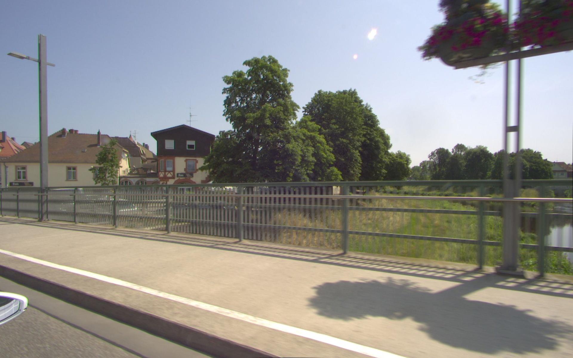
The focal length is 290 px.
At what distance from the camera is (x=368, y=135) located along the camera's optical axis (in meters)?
46.2

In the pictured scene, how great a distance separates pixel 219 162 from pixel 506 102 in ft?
81.0

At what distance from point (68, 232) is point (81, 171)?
154ft

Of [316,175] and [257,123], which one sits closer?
[257,123]

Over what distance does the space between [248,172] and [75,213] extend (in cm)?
1353

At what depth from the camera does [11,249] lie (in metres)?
6.44

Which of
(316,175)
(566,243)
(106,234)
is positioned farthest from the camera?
(316,175)

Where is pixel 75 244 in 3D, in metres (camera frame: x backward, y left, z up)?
(-6.82, 4.92, -1.34)

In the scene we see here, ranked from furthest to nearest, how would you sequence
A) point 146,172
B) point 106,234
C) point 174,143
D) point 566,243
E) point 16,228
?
1. point 146,172
2. point 174,143
3. point 16,228
4. point 106,234
5. point 566,243

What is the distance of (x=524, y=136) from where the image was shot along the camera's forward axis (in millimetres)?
4056

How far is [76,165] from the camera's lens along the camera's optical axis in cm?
4678

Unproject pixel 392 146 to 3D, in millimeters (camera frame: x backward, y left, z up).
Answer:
(-77910, -28121, 9806)

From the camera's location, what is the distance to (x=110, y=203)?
9.26 metres

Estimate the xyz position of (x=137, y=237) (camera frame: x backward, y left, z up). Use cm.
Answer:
(-754, 384, -130)

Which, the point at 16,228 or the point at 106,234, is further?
the point at 16,228

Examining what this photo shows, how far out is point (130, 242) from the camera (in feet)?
22.4

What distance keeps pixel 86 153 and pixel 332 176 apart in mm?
41170

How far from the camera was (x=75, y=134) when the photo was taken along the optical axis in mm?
51087

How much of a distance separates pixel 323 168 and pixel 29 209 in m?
26.1

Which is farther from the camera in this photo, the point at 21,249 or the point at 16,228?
the point at 16,228

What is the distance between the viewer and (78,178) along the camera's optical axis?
46961 millimetres

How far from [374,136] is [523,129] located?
42676mm

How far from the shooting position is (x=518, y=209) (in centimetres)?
413
